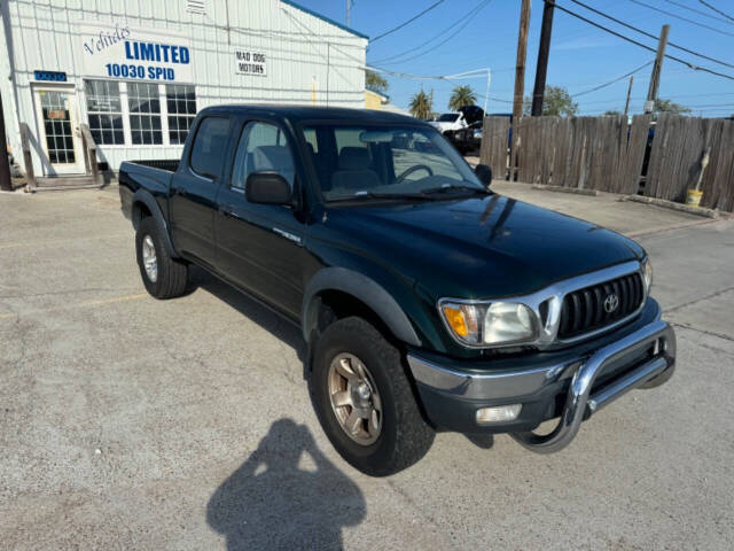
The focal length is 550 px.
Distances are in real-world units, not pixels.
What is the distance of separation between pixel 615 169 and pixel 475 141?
12.9m

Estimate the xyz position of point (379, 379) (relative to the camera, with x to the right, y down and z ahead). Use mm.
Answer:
(59, 506, 2664)

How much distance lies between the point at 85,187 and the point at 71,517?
513 inches

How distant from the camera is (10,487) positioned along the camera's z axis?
2.74 metres

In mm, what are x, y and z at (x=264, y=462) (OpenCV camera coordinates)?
(-567, 1029, 3016)

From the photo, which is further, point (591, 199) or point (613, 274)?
point (591, 199)

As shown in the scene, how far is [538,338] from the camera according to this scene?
2.45m

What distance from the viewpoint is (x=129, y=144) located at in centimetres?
1521

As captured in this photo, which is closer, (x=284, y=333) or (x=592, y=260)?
(x=592, y=260)

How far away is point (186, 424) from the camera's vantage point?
3.36 m

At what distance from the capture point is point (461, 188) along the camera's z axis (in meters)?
3.90

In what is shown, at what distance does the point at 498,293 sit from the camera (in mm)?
2406

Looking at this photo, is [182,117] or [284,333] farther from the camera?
[182,117]

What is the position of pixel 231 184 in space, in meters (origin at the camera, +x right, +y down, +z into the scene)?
(-1.02, -0.68, 4.10)

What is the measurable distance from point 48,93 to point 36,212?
528 cm

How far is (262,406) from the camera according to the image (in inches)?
141

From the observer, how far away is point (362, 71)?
20.2 meters

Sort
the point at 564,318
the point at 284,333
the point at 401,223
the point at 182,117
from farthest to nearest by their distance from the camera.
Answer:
the point at 182,117 > the point at 284,333 > the point at 401,223 > the point at 564,318

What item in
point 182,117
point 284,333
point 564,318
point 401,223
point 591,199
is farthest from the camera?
point 182,117

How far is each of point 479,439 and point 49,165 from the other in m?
14.6

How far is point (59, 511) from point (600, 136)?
48.8 feet

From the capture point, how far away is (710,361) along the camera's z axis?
14.8ft

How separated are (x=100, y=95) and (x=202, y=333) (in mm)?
12423
